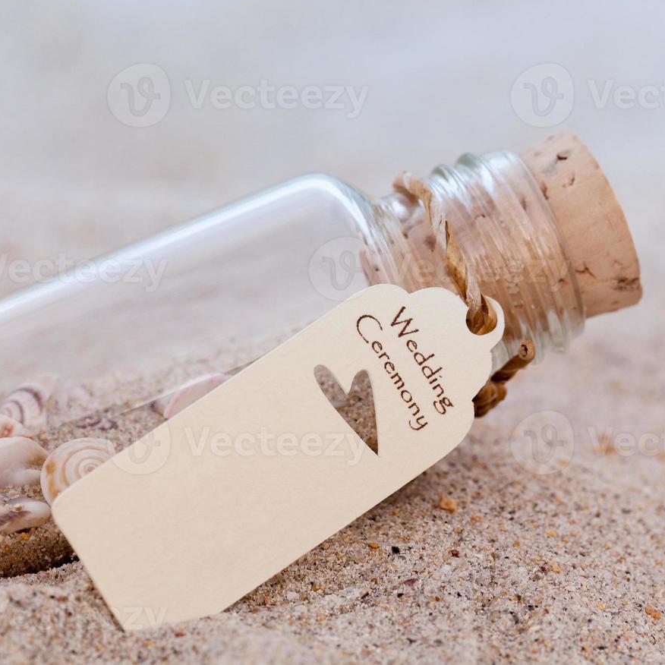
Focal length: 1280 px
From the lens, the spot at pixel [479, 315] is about 16.8 centimetres away.
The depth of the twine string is 16.7 centimetres.
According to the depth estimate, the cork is 17.7 centimetres from the camera.
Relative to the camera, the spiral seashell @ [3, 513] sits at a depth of 16.5 centimetres.
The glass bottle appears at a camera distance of 18.6 centimetres.
